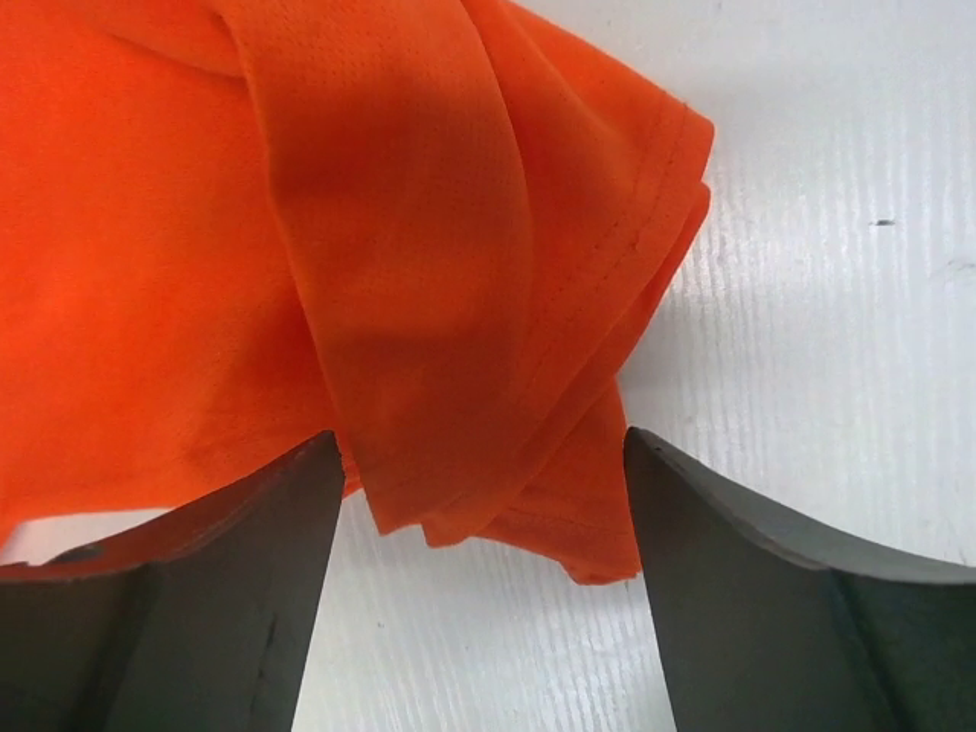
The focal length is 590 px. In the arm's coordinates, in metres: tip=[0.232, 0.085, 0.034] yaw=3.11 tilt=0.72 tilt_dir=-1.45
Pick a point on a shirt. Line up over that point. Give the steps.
Shirt: at (154, 229)
Going straight down, the gripper lands at: (485, 445)
Gap right in the image ≈ -0.091 m
Gap up in the image ≈ 0.057 m
Image right, in the arm's axes = (cos(yaw), sin(yaw)) = (cos(3.11), sin(3.11)) = (-1.000, 0.032)
Image up, in the arm's axes = (-sin(yaw), cos(yaw)) = (-0.032, -1.000)
Move = gap right × image right + gap up × image up = -0.091 × (-1.000, 0.032) + 0.057 × (-0.032, -1.000) = (0.089, -0.060) m
New position = tip + move = (0.232, 0.085) + (0.089, -0.060) = (0.321, 0.025) m
Length of the move = √(0.089² + (-0.060)²) = 0.107 m
Already lined up (within 0.02 m)? 0.107 ≥ 0.02, so no
